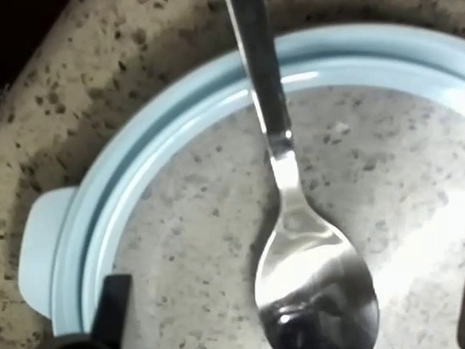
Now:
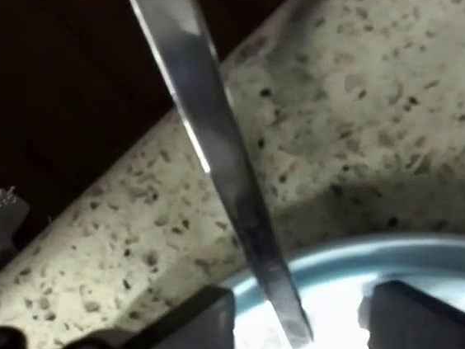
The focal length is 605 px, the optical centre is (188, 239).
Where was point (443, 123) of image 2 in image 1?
out of view
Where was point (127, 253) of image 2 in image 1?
[118, 35]
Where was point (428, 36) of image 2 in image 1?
out of view
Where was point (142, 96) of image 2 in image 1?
hidden
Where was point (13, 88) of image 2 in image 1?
out of view
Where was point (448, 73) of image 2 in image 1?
out of view
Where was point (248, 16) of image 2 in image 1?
out of view
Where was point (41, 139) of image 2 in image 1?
hidden
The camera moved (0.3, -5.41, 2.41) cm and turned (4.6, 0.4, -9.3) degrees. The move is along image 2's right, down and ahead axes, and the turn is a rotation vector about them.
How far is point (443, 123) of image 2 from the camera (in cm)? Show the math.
Same point in image 1: out of view, so can't triangulate
Depth by eye ≈ 15.1 cm
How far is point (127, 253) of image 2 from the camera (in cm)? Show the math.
Same point in image 1: (118, 35)
Lens distortion: small
With the camera's turn undone = (118, 35) rotated by (-4.6, -0.4, 9.3) degrees = (145, 79)
Disparity in y = 79 - 253 = -174 px
Pixels from centre = 79 - 239 = -160 px
Depth = (focal length · move down - pixels from centre · move ahead) / disparity = (605 · (-5.41) - (-160) · 2.41) / (-174) = (-3273.05 - (-385.6)) / (-174) = -2887.45 / (-174) = 16.6 cm
